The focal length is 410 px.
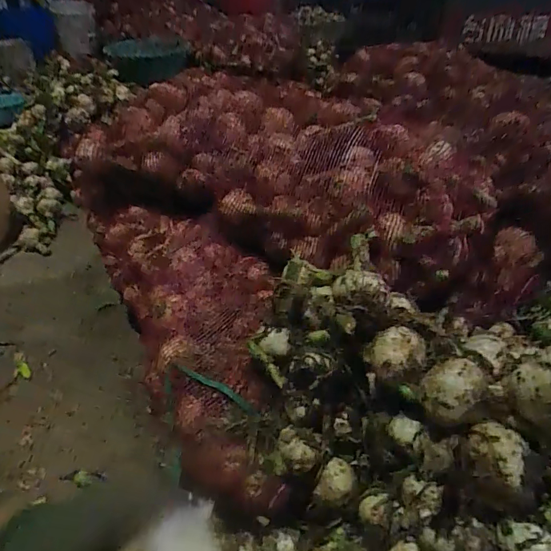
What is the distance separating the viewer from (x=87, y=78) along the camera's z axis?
62.17 inches

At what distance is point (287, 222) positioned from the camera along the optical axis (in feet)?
1.952

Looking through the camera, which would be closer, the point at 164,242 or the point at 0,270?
the point at 164,242

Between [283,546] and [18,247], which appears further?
[18,247]

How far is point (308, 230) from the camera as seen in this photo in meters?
0.581

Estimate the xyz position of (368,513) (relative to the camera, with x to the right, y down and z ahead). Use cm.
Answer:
(8.8, 22.4, 38.5)

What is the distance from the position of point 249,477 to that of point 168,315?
0.243m

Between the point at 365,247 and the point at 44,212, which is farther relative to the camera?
the point at 44,212

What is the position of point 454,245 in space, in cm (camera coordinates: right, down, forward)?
(24.0, -4.0, 55.1)

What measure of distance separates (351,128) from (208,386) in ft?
1.336

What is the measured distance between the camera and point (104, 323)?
0.875 metres

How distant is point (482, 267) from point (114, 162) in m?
0.676

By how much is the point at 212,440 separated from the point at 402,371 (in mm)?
234

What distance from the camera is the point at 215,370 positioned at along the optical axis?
20.34 inches

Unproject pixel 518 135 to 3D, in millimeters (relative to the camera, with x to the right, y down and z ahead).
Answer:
(442, -254, 745)

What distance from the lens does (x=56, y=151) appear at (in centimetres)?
145.9

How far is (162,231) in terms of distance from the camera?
0.722m

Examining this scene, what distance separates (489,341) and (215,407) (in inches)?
12.25

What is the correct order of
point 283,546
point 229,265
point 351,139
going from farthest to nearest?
point 229,265 → point 351,139 → point 283,546

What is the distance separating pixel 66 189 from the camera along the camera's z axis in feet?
4.654

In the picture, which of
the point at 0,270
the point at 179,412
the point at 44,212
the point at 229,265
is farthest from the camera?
the point at 44,212

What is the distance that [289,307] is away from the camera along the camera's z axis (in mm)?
491

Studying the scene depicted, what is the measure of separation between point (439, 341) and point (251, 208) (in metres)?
0.331
